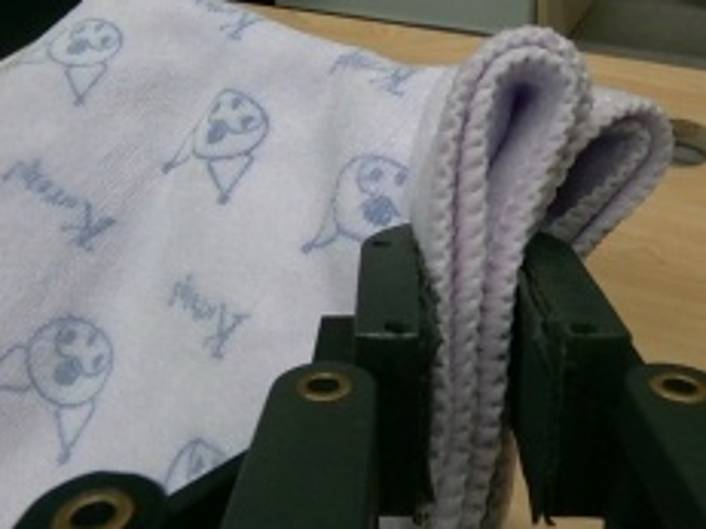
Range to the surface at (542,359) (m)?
About 0.076 m.

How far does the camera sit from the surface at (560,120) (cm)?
About 8.9 cm.

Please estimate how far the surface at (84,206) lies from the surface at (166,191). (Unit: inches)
About 0.7 in.

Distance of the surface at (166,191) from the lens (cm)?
About 14.2 cm.

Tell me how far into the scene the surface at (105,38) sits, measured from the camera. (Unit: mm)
About 167 mm.

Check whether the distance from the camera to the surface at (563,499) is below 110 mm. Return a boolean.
True

